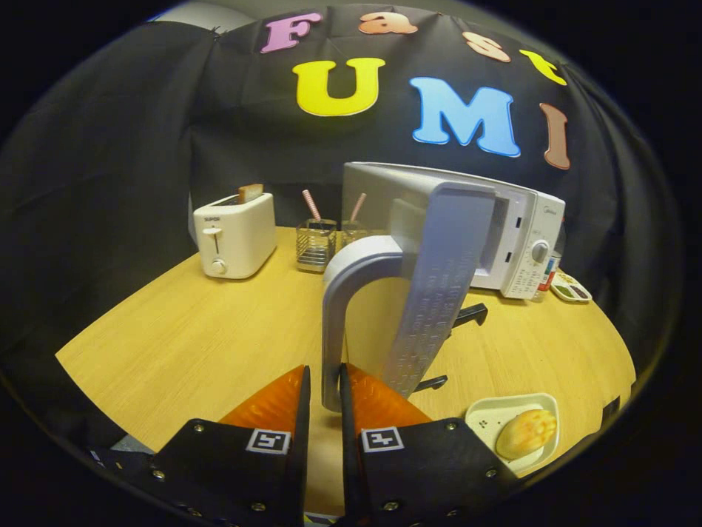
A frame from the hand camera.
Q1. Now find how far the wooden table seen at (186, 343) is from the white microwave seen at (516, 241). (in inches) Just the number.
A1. 23.3

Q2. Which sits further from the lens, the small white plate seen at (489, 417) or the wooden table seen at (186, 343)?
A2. wooden table

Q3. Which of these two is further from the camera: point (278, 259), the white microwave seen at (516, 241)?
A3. point (278, 259)

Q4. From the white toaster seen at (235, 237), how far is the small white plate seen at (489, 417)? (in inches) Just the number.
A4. 19.8

